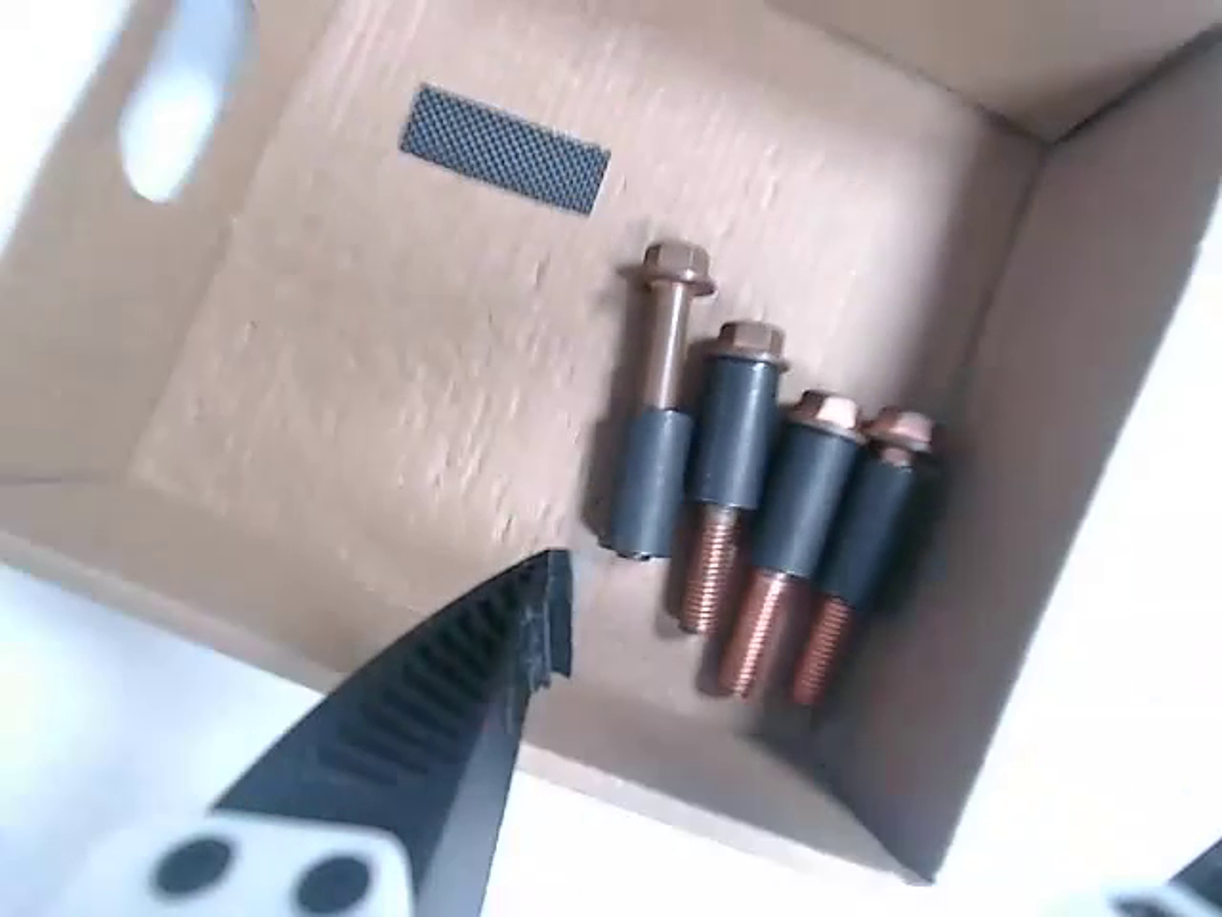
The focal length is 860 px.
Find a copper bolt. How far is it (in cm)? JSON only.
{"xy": [766, 600], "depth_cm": 20.1}
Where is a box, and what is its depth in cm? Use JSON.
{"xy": [316, 386], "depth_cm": 20.6}
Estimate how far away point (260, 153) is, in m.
0.21
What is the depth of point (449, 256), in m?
0.21
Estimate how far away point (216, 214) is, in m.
0.20
